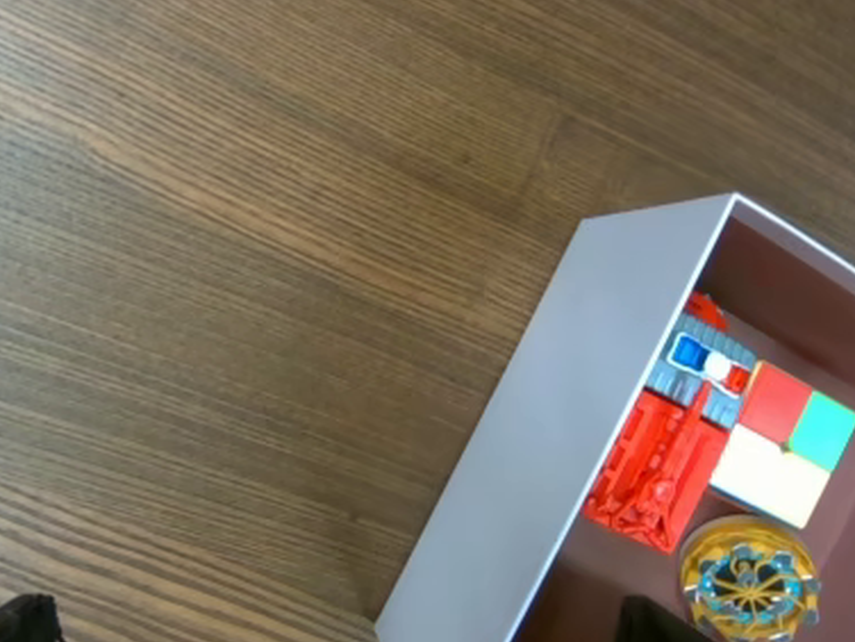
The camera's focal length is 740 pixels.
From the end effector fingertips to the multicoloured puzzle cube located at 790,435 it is 24 cm.
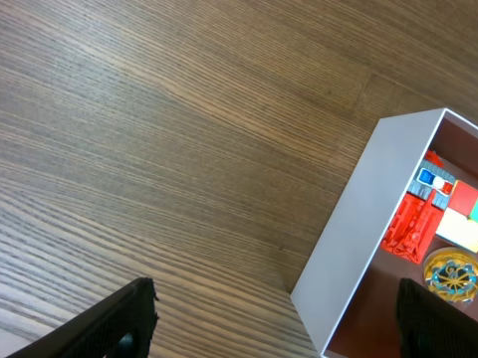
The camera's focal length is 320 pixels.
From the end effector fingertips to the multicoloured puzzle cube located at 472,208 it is 24 cm.
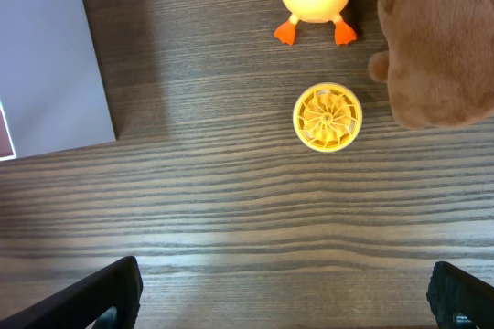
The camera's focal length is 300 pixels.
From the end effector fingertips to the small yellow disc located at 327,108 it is 15 cm.
